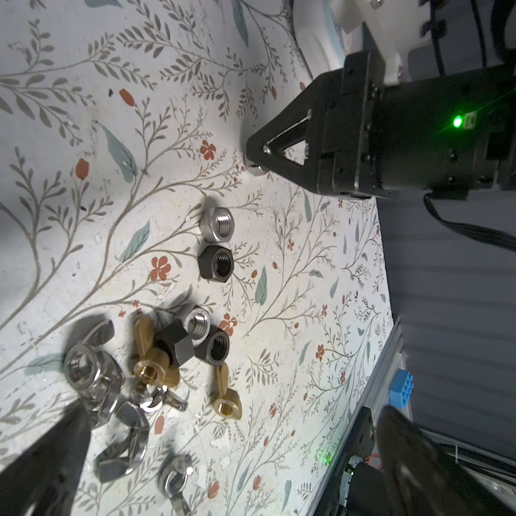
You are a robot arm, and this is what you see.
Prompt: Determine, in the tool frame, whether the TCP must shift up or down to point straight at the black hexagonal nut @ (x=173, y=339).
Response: down

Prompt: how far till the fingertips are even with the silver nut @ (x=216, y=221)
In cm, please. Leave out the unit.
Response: 13.8

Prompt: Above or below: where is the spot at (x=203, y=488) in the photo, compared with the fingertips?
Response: below

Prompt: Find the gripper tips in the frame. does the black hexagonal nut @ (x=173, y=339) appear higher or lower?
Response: higher

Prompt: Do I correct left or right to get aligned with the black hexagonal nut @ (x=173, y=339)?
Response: left

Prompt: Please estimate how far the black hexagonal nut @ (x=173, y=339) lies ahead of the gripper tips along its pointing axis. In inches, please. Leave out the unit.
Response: 2.8

